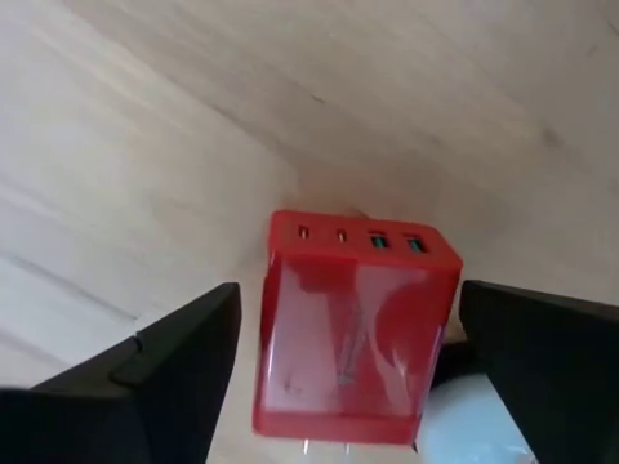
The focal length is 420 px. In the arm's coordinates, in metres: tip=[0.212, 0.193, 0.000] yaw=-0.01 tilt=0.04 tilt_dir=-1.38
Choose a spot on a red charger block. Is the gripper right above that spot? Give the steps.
Red charger block: at (350, 328)
Where the gripper would land: (357, 300)
Offset right in the picture ≈ -0.003 m
Offset up in the picture ≈ 0.000 m
Picture right, in the arm's axes = (cos(yaw), sin(yaw)) = (cos(-0.01), sin(-0.01)) = (1.000, -0.010)
Picture up, in the arm's axes = (-sin(yaw), cos(yaw)) = (0.010, 1.000)
Move = offset right × picture right + offset up × picture up = -0.003 × (1.000, -0.010) + 0.000 × (0.010, 1.000) = (-0.003, 0.000) m
Target = tip + move = (0.212, 0.193) + (-0.003, 0.000) = (0.209, 0.193) m
Distance to move = √((-0.003)² + 0.000²) = 0.003 m
Lined up (within 0.02 m)? 0.003 < 0.02, so yes
